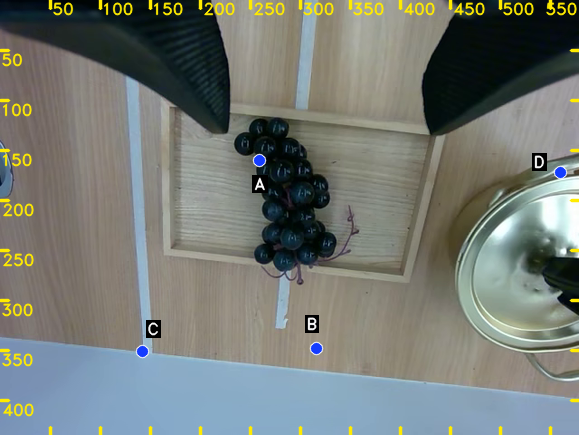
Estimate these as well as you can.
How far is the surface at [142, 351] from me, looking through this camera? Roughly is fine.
438 millimeters.
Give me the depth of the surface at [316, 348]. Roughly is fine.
427 millimeters.
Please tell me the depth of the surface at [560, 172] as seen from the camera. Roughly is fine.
260 millimeters.
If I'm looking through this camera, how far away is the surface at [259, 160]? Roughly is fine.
347 millimeters.
